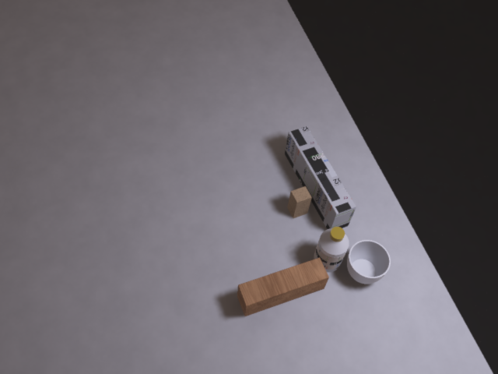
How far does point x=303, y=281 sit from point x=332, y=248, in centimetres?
9 centimetres

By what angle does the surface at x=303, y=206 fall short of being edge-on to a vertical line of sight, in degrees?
0 deg

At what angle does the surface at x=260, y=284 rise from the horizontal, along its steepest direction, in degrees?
0 deg

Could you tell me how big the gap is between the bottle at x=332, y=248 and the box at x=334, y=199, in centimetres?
4 centimetres

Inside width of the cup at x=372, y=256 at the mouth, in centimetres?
9 centimetres

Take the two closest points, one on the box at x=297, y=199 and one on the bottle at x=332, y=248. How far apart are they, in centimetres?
9 centimetres

